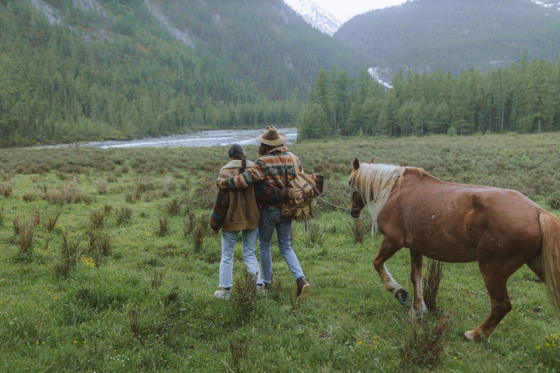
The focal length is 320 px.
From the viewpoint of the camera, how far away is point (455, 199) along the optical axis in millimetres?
3205

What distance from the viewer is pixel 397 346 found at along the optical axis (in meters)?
2.96

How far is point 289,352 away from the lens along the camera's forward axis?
3004 mm

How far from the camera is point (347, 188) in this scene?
451 inches

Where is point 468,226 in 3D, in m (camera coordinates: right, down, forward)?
(1.80, 0.39, 3.03)

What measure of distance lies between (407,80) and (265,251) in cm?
7484

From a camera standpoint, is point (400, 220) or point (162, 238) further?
point (162, 238)

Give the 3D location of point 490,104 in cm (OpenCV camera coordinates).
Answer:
(3892, -1515, 5869)

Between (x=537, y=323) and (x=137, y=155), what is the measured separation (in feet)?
88.0

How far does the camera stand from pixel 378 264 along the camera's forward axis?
380 cm

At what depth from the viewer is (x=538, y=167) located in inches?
571

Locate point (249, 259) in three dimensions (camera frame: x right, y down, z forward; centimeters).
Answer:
(-40, 95, 414)

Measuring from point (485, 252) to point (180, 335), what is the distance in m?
3.05

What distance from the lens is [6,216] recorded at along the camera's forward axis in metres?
8.27

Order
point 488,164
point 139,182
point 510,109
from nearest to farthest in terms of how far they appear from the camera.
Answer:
point 139,182 < point 488,164 < point 510,109

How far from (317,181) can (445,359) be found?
228 cm

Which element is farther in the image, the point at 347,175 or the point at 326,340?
the point at 347,175

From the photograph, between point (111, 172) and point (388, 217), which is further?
point (111, 172)

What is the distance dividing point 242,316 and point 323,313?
3.11 feet

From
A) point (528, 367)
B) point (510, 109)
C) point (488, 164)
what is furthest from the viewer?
point (510, 109)

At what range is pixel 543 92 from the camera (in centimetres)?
5278

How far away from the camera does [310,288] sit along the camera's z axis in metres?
4.04

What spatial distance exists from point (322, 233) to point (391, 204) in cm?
355
